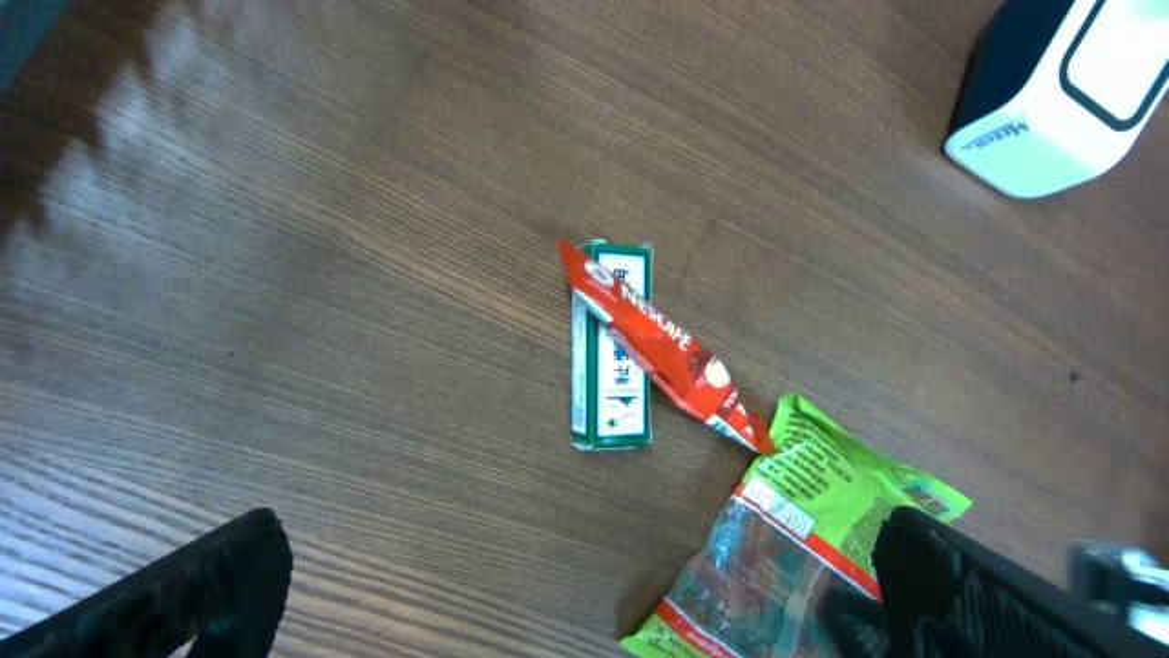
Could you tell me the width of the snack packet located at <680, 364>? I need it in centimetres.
That'd be about 2.7 centimetres.

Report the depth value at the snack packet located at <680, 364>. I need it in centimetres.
28.3 centimetres from the camera.

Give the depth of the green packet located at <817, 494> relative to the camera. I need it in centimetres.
Around 31.4 centimetres.

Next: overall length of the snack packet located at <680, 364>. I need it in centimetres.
Around 15.3 centimetres, longest side.

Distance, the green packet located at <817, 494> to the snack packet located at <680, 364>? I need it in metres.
approx 0.110 metres

